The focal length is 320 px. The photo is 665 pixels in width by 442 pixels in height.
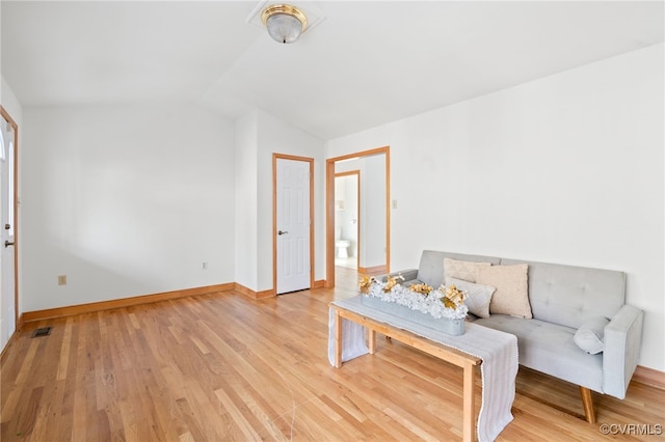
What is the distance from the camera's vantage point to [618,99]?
2.28 meters

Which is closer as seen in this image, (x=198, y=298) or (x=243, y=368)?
(x=243, y=368)

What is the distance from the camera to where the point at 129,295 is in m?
4.05

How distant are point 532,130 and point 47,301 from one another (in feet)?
16.9

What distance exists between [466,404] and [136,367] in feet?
7.61

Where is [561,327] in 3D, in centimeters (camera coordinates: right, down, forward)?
(158, 73, 223)

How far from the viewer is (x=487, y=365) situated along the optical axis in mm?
1630

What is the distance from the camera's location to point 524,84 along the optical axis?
2.74 meters

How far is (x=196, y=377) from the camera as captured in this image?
2.32 m

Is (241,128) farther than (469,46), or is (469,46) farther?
(241,128)

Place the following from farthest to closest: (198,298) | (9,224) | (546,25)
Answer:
(198,298)
(9,224)
(546,25)

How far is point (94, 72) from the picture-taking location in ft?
9.39

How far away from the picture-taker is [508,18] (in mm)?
2080

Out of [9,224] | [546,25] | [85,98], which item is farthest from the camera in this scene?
[85,98]

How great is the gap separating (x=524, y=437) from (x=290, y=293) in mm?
3361

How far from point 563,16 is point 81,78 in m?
3.82

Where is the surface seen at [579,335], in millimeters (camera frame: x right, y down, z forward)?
(1422, 662, 1866)

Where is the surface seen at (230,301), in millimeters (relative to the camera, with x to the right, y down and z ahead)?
(-1343, 1057, 4250)

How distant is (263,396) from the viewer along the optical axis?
2076mm

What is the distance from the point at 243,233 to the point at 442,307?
3376 millimetres

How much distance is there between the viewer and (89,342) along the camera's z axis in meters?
2.92

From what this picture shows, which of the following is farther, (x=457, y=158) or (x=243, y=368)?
(x=457, y=158)

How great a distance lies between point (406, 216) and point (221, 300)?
2.64 m
